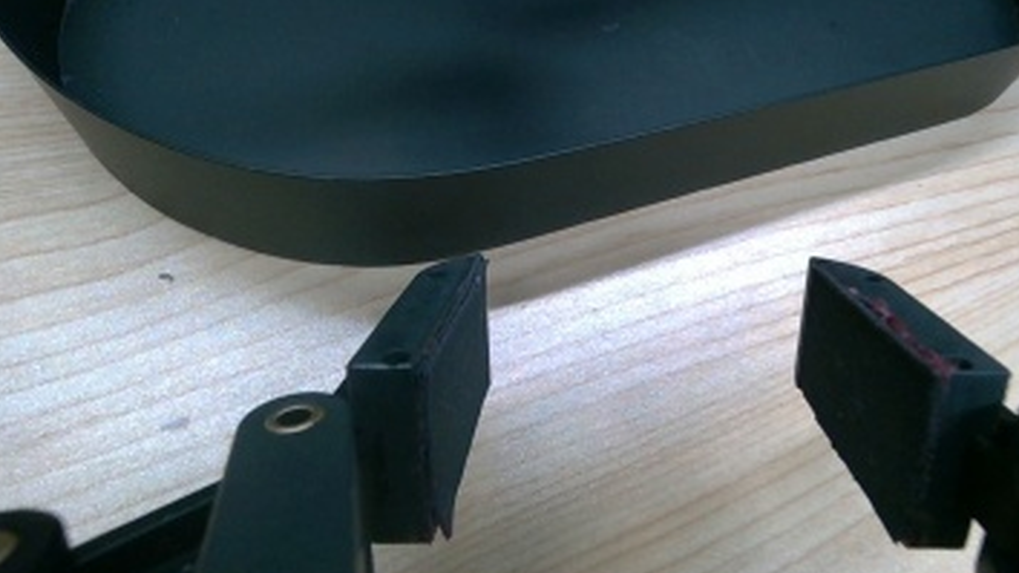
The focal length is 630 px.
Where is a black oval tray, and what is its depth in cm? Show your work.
Location: (375, 93)
Edge pixels: (50, 95), (997, 95)
Apparent size = 997 - 50 = 947 px
True size ~ 22.6 cm
Depth = focal length * true size / apparent size = 630 * 22.6 / 947 = 15.0 cm
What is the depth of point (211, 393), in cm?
11.4
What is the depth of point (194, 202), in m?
0.118
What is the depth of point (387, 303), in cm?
12.8
